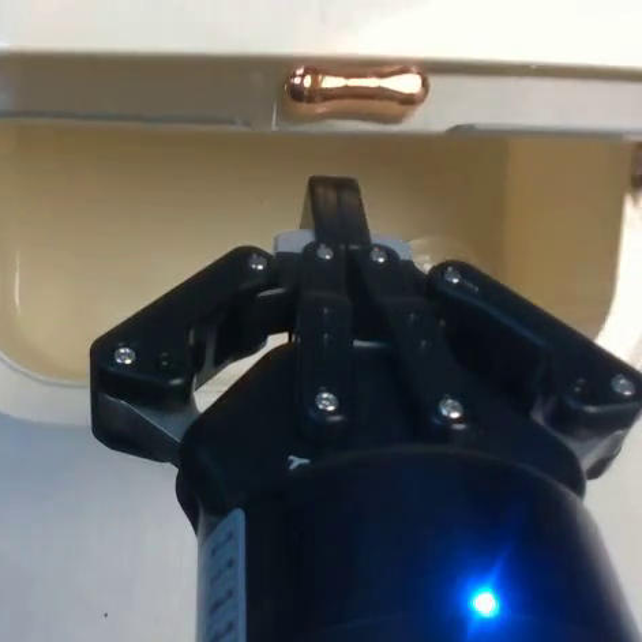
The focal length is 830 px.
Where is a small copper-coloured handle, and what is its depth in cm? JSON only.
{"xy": [386, 94], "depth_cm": 25.9}
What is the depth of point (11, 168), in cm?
50.8
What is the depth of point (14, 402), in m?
0.376
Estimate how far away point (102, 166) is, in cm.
52.0
